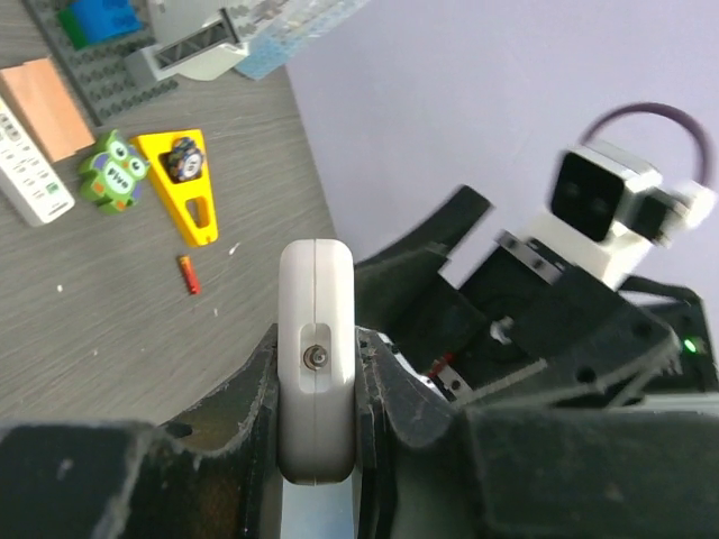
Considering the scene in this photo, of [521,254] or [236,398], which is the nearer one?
[236,398]

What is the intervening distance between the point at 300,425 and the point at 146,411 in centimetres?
40.0

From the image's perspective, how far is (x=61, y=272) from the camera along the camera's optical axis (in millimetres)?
386

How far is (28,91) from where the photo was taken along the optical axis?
1.214 ft

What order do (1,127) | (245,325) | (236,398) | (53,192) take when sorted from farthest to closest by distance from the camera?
(245,325), (53,192), (1,127), (236,398)

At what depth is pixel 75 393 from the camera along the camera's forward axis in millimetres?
381

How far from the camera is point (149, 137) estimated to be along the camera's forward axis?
477 millimetres

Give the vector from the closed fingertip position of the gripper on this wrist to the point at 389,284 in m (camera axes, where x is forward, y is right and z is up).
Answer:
(0.117, 0.027, 0.010)

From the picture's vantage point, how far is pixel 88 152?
42.7 centimetres

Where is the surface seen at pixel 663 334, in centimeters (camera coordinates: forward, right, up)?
(21.1, 12.9, -2.7)

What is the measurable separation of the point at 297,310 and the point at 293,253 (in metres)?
0.01

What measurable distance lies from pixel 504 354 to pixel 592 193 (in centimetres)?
9.4

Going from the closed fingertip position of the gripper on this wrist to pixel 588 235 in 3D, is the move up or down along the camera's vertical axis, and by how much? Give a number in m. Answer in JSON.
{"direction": "up", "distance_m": 0.037}

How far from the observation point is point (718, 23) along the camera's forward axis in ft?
2.08

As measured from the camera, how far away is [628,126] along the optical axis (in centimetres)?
70.9

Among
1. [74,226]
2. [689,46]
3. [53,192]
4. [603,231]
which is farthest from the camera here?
[689,46]

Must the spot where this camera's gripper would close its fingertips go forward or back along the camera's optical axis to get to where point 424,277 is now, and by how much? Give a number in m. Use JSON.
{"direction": "forward", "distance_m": 0.133}

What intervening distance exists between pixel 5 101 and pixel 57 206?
0.09 m

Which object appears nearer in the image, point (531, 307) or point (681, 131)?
point (531, 307)

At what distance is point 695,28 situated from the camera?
0.64 m

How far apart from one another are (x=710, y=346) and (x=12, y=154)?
1.558ft

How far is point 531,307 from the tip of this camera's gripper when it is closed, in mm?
147

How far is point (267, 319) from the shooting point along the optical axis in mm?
640

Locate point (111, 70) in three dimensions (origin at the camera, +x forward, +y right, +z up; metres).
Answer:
(0.452, -0.239, 0.192)

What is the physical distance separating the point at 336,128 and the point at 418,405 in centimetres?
80.8

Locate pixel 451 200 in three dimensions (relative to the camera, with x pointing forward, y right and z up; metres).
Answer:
(0.289, 0.053, 0.041)

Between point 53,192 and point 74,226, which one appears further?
point 74,226
